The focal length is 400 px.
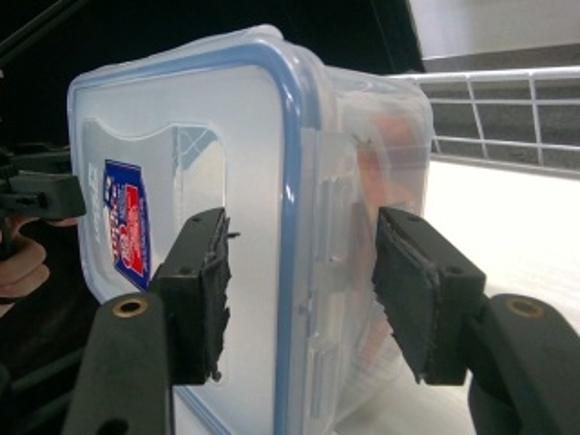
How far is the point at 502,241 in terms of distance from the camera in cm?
40.1

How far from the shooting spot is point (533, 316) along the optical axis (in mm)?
66

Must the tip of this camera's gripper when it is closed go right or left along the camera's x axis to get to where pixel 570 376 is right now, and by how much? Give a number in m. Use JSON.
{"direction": "right", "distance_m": 0.034}

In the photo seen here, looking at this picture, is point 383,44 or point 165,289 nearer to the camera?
point 165,289

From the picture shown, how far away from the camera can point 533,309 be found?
0.222ft

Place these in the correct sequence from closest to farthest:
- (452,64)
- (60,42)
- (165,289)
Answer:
(165,289) → (60,42) → (452,64)

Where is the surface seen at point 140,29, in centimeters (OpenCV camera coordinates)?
(-43.5, -54.4, 111.4)

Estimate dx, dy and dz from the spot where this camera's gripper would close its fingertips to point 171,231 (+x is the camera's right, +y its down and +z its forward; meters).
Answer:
(-0.056, 0.000, 0.062)

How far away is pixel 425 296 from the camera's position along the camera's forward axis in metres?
0.075

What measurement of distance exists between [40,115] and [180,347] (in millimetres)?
1194

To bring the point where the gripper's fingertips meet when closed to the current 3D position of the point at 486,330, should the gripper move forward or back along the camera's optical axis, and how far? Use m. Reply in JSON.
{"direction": "back", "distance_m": 0.046}

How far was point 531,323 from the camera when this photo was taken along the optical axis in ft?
0.209

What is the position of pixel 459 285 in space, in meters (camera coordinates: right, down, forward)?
(0.030, 0.012, 0.071)

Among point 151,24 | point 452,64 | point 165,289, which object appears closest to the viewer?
point 165,289

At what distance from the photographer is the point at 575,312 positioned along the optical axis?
0.330 meters

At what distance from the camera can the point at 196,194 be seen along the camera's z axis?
0.152 meters

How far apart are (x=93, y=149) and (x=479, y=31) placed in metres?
1.707

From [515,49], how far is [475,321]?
176.9 cm

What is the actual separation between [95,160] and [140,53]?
1.070 meters

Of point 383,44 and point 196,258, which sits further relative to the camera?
point 383,44

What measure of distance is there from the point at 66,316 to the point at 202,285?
136.8 centimetres

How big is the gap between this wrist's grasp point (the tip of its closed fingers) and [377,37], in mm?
1237

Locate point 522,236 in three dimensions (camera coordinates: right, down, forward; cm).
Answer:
(22.6, 1.9, 39.6)

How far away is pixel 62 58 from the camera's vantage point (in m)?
1.013

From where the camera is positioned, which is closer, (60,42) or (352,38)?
(60,42)

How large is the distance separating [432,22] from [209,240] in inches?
72.74

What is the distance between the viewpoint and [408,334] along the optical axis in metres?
0.083
